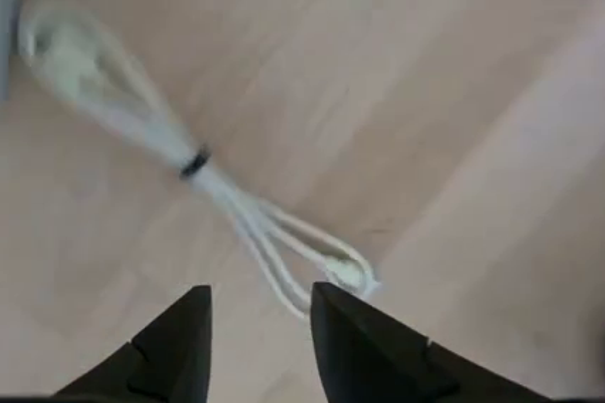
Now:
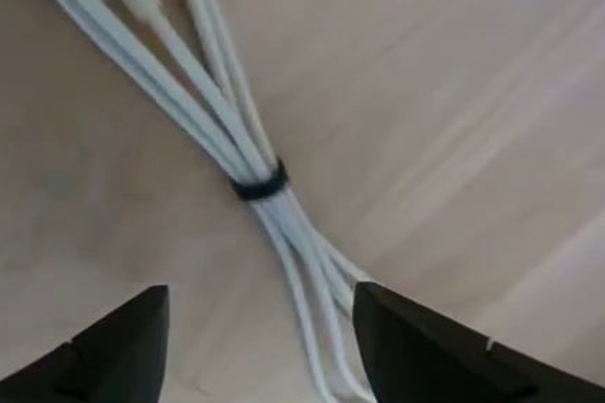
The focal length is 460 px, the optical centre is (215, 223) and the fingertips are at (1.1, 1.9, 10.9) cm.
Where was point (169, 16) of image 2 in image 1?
[114, 82]
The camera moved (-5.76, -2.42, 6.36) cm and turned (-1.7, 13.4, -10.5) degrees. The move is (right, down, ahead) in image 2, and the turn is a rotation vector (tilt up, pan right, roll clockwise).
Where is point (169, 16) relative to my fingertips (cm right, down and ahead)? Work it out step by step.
In image 1: (114, 82)
Lens distortion: small
Without the rotation = (114, 82) rotated by (1.7, -13.4, 10.5) degrees = (24, 27)
Parallax in x = 24 - 169 = -145 px
Pixels from centre = 24 - 215 = -191 px
Depth = (focal length × move right - pixels from centre × move ahead) / parallax = (460 × (-5.76) - (-191) × 6.36) / (-145) = (-2649.6 - (-1214.76)) / (-145) = -1434.84 / (-145) = 9.9 cm
Right of the camera = (x - centre x) × depth / focal length = (169 - 215) × 9.9 / 460 = -1.0 cm
Down from the camera = (y - centre y) × depth / focal length = (16 - 223) × 9.9 / 460 = -4.5 cm
Offset = (right, down, depth) - fingertips = (-1.0, -4.5, 9.9) - (1.1, 1.9, 10.9) = (-2.1, -6.4, -1.0) cm
Would closing now pinch that exact spot? no
